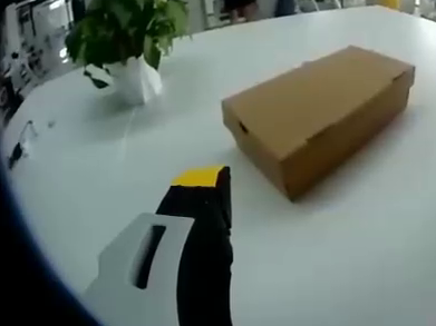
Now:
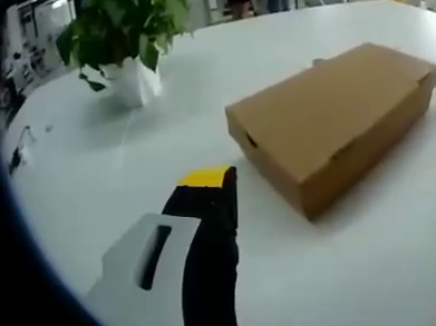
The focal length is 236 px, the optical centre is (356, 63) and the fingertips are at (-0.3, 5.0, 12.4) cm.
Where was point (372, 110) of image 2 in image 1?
[349, 103]
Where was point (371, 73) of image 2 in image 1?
[352, 72]
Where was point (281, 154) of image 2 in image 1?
[267, 136]
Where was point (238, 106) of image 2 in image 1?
[233, 99]
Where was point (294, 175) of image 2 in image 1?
[276, 153]
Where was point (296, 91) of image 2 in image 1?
[283, 87]
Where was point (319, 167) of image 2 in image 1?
[298, 146]
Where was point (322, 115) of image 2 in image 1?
[304, 106]
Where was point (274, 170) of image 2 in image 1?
[260, 151]
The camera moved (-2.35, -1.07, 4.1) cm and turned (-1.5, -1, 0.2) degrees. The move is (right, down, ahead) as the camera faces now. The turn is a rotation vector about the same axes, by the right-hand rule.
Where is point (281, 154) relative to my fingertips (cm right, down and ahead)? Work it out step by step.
In image 1: (267, 136)
Lens distortion: large, but it mostly cancels out here
With the camera's turn undone = (267, 136) rotated by (1.5, 1, -0.2) degrees = (273, 129)
Parallax in y = 129 - 154 = -25 px
Pixels from centre = 129 - 63 = 66 px
Depth = (focal length * move down - pixels from centre * move ahead) / parallax = (236 * (-1.07) - 66 * 4.1) / (-25) = (-252.52 - 270.6) / (-25) = -523.12 / (-25) = 20.9 cm
Right of the camera ≈ -7.3 cm
Down from the camera ≈ 8.8 cm
Offset = (right, down, depth) - fingertips = (-7.3, 8.8, 20.9) - (-0.3, 5.0, 12.4) = (-7.0, 3.8, 8.5) cm
Would closing now pinch that exact spot? no
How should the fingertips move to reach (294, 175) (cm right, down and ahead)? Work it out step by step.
In image 1: (276, 153)
Lens distortion: too large to triangulate
Depth ≈ 18.7 cm
Right of the camera ≈ -5.4 cm
Down from the camera ≈ 9.8 cm
Offset = (right, down, depth) - fingertips = (-5.4, 9.8, 18.7) - (-0.3, 5.0, 12.4) = (-5.1, 4.8, 6.3) cm
Would closing now pinch that exact spot? no
